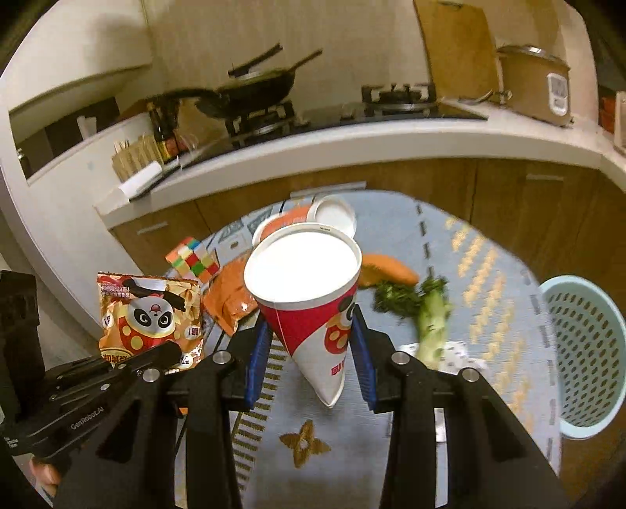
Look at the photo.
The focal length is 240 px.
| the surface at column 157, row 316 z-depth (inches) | 5.6 |
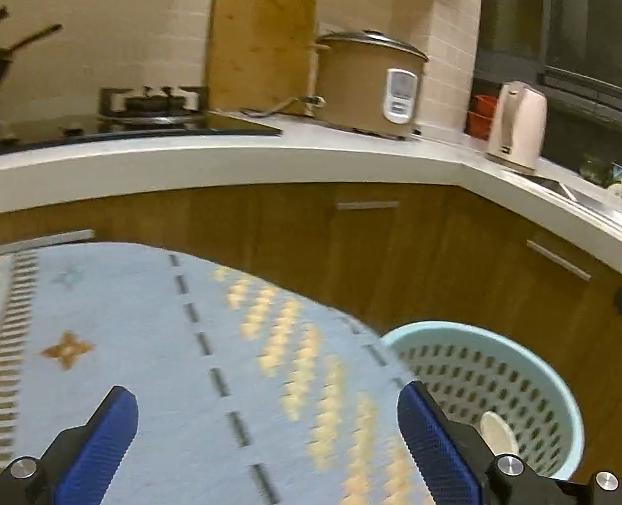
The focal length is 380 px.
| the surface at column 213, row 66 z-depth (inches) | 35.2 |
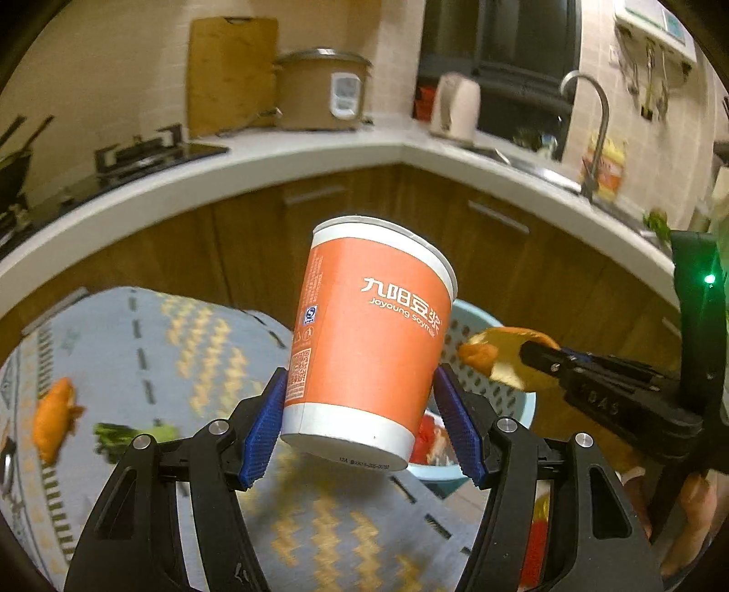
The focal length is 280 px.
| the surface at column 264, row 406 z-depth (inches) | 3.3 |
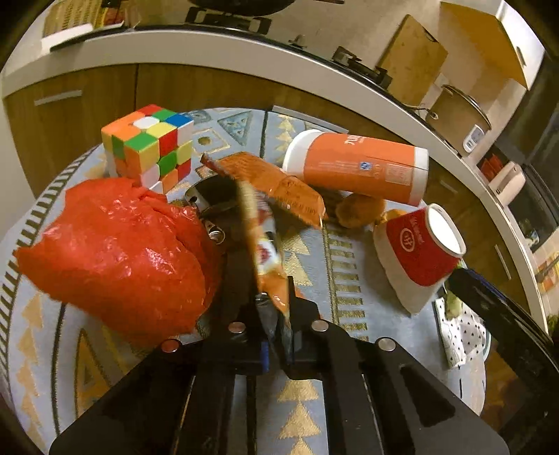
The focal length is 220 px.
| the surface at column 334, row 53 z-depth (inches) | 17.4 |
